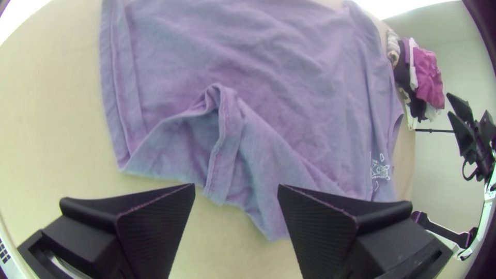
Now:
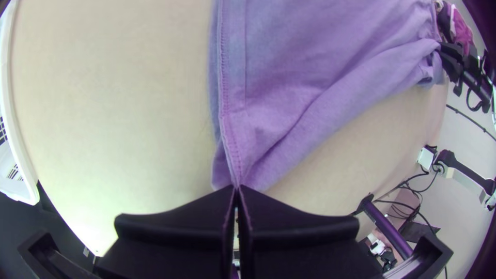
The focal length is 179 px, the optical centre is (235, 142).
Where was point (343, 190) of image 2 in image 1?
out of view
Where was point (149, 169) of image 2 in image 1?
out of view
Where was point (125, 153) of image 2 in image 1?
out of view
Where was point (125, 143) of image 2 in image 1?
out of view
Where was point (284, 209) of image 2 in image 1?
on the gripper
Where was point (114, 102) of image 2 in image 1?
out of view
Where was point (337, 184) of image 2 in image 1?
out of view
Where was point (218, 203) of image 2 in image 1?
on the gripper
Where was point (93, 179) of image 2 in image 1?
out of view
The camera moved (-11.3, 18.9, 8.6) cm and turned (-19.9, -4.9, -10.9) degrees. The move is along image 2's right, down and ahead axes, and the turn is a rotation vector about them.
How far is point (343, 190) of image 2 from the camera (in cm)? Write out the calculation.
In image 1: out of view, so can't triangulate
Depth by eye ≈ 26.4 cm
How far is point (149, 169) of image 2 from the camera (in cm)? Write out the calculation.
In image 1: out of view, so can't triangulate
Depth by eye ≈ 17.3 cm
